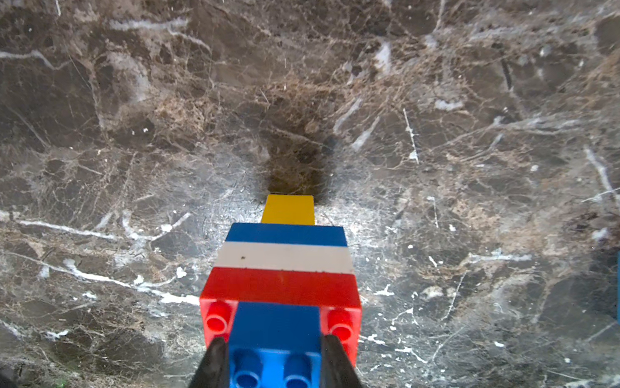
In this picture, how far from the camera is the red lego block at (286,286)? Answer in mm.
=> It's 116mm away.
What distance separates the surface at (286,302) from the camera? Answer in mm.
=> It's roughly 109mm from the lens.
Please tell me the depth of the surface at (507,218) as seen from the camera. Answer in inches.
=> Approximately 8.1in.
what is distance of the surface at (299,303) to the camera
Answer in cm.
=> 10.9cm.
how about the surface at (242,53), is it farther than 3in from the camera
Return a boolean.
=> True
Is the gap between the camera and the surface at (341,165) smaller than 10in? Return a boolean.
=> True
